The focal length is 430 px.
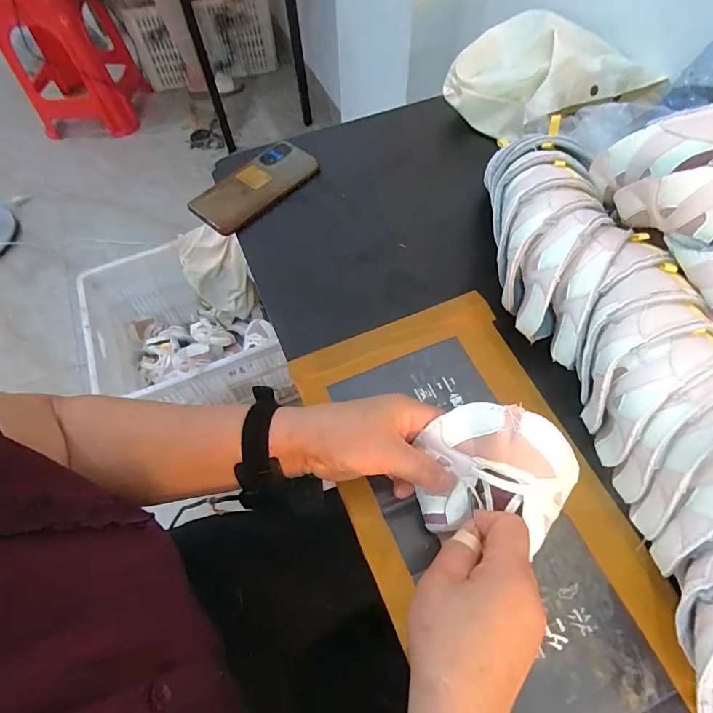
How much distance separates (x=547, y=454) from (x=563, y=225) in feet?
0.666

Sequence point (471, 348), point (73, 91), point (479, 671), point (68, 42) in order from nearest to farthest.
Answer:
point (479, 671) → point (471, 348) → point (68, 42) → point (73, 91)

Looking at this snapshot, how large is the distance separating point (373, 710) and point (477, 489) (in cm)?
28.4

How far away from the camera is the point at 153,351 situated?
1.114 metres

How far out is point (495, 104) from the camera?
56.1cm

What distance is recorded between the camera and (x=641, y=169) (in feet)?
1.137

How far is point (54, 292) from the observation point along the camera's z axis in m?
1.474

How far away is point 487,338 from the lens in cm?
45.9

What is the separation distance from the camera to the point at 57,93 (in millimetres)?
1775

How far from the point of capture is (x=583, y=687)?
0.297m

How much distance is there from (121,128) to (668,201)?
6.764 feet

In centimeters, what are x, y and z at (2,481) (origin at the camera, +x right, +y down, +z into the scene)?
(-17.9, 6.3, 21.6)

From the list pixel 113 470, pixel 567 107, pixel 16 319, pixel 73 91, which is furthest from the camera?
pixel 73 91

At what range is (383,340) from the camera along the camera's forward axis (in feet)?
1.444

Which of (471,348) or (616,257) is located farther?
(471,348)

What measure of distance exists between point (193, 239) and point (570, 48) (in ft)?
2.875

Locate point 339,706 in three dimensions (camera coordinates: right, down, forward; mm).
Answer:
(-18, 360, 439)

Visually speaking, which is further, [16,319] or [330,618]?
[16,319]

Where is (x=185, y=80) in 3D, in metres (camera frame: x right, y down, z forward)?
(-0.708, -1.141, 1.763)

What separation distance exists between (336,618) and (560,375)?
0.388 meters

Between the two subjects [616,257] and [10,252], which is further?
[10,252]

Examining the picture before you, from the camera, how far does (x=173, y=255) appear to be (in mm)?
1107

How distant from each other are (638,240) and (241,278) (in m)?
0.956
